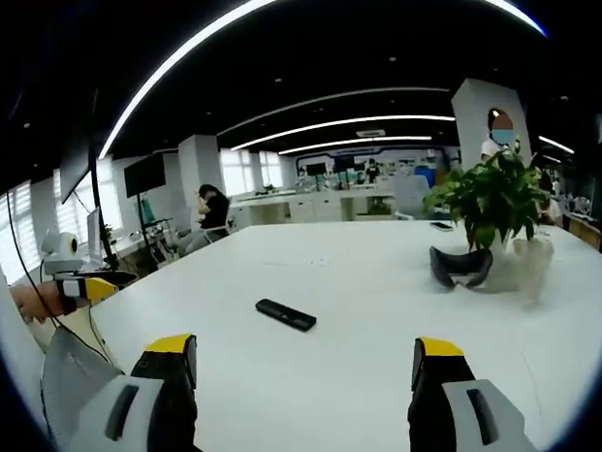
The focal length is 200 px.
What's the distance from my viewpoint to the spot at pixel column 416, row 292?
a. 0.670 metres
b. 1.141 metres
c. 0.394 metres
c.
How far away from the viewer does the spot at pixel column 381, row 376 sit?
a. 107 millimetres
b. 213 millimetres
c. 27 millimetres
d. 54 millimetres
b.
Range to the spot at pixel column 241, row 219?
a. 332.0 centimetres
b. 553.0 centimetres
a.
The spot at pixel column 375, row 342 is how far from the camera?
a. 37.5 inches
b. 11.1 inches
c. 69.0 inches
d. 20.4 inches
b.
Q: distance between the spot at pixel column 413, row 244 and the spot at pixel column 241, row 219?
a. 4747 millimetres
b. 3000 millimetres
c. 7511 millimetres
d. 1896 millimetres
b.
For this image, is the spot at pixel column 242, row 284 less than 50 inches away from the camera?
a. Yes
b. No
a.
